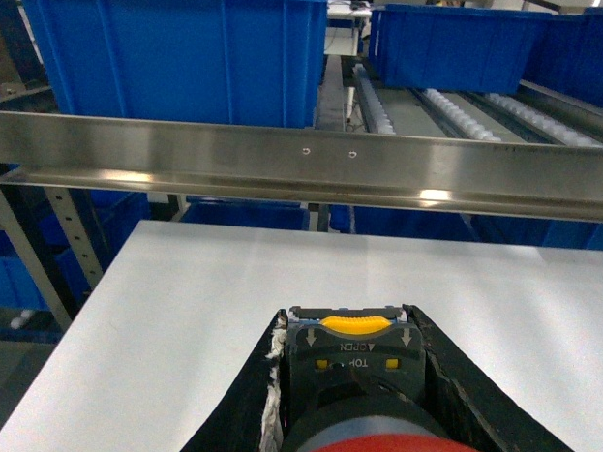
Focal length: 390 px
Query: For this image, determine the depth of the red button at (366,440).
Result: Roughly 5.8 cm.
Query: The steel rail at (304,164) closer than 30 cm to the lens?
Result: nope
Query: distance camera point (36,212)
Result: Roughly 80.4 cm from the viewpoint.
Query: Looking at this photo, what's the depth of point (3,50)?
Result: It's roughly 57.7 cm from the lens.
